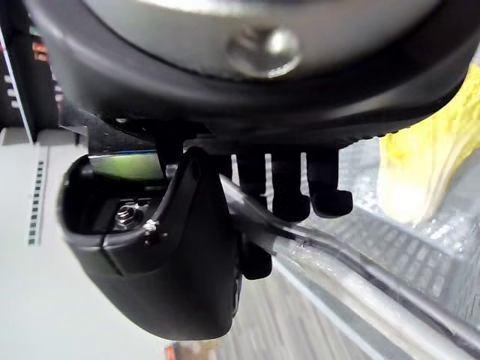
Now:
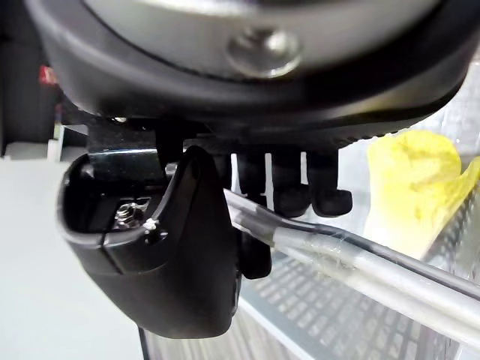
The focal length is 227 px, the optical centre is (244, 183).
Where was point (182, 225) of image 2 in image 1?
on the gripper
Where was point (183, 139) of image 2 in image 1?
on the gripper
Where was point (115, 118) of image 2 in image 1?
on the gripper
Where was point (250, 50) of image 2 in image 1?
on the gripper
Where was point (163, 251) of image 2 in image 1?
on the gripper
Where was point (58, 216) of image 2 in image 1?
on the gripper
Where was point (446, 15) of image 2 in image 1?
on the gripper
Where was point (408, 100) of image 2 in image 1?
on the gripper
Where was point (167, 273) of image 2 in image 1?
on the gripper
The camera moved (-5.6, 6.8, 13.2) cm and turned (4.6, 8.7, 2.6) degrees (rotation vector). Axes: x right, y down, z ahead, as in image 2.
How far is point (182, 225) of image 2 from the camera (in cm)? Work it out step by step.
In image 1: it moves with the camera, so can't triangulate
Estimated depth ≈ 5.8 cm
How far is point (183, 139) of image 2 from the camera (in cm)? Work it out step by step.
In image 1: it moves with the camera, so can't triangulate
Estimated depth ≈ 7.1 cm
